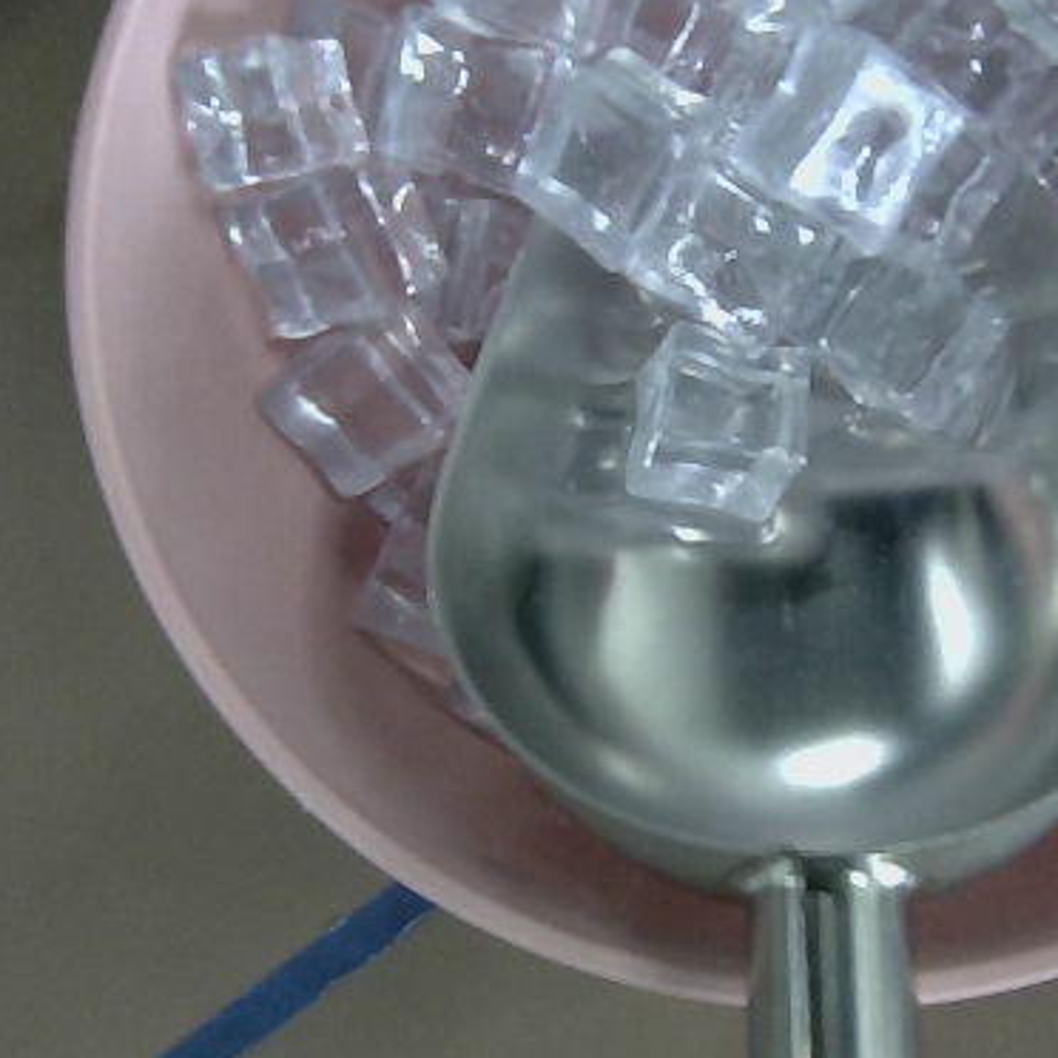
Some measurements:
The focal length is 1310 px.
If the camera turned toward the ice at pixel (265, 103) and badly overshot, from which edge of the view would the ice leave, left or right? right
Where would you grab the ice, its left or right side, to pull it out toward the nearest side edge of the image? left
